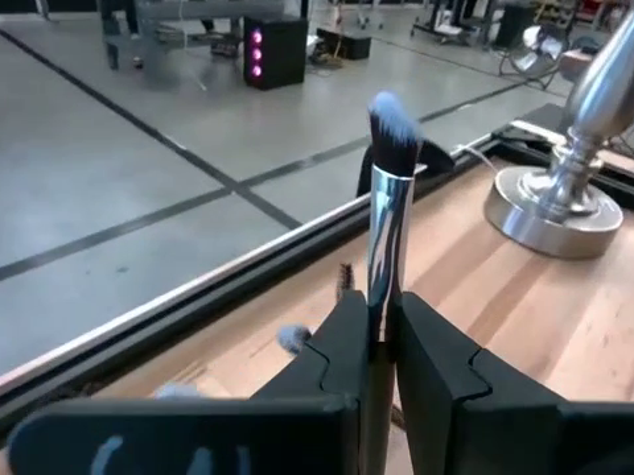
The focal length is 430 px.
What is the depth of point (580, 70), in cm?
133.4
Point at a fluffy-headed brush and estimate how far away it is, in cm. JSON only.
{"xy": [395, 131], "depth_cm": 8.3}
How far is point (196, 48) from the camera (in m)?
3.794
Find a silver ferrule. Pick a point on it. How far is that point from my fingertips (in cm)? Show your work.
Where the fingertips would meet: pixel (387, 316), depth ~ 11.0 cm
Silver ferrule: pixel (392, 186), depth ~ 8.6 cm
Ahead = object depth - fingertip depth = 8.6 - 11.0 = -2.4 cm
Right of the fingertips ~ -0.1 cm
Down from the fingertips ~ -3.0 cm
Straight-line distance = sqrt(ahead**2 + right**2 + down**2) = sqrt((-2.4)**2 + (-0.1)**2 + (-3.0)**2) = 3.8 cm
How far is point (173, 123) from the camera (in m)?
2.540
